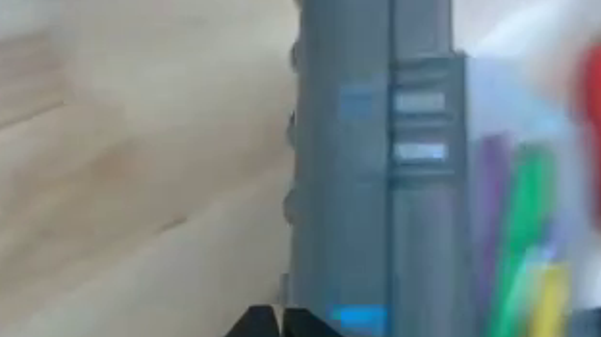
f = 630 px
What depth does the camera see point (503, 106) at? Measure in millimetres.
313 mm or so.
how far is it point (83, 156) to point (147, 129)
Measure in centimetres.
I get 2.1 cm.
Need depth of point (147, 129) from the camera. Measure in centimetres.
I'd estimate 16.1 cm.
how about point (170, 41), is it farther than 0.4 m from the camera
No.
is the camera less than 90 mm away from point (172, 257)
No.
